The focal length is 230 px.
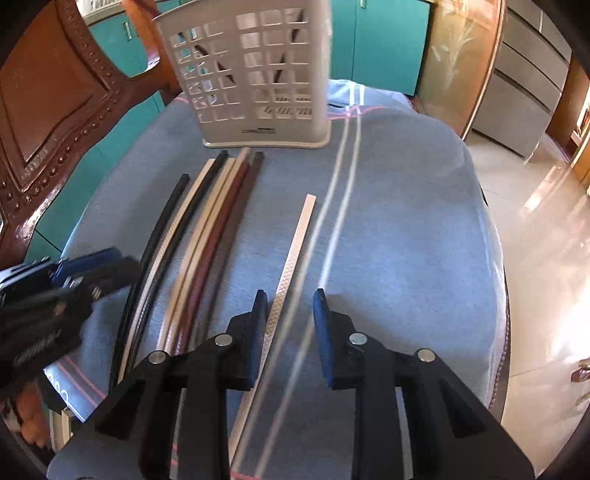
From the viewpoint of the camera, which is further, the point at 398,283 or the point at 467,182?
the point at 467,182

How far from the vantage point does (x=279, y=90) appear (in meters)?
0.15

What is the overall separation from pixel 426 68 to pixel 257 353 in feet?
5.10

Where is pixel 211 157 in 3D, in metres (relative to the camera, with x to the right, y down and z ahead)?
(-0.079, -0.081, 0.204)

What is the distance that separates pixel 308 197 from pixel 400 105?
0.549ft

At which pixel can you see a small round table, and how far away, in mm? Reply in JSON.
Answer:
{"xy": [424, 222], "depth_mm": 141}

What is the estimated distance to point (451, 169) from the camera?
15.6 centimetres

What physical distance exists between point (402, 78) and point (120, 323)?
1644 mm

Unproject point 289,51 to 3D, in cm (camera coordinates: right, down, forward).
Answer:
(-0.1, -13.5, 12.1)

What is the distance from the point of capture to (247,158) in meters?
0.20

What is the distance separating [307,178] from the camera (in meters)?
0.18

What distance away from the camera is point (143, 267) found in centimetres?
14.1

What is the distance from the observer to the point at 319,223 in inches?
6.00

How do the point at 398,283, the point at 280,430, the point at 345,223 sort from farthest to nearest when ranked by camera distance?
the point at 345,223, the point at 398,283, the point at 280,430

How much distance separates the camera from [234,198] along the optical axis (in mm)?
168

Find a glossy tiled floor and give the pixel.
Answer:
[535, 240]

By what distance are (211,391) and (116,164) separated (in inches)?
9.62

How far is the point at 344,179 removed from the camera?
0.558ft

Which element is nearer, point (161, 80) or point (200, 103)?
point (200, 103)
